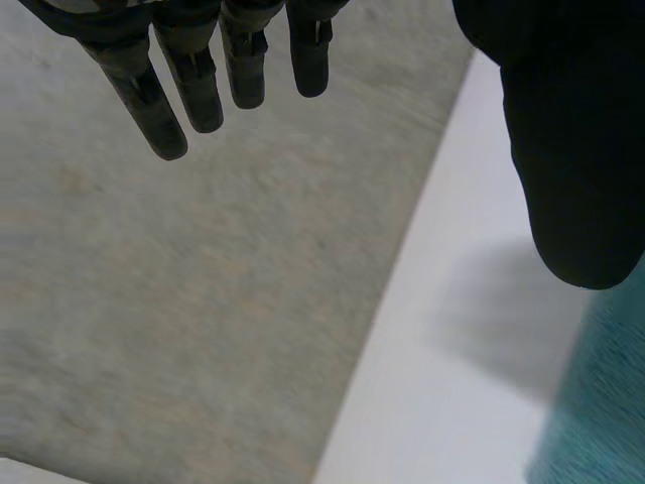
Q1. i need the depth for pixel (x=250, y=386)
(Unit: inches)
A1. 19.3 in

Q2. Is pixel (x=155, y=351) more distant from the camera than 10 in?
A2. Yes

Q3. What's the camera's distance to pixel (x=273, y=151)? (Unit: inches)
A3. 19.7 in

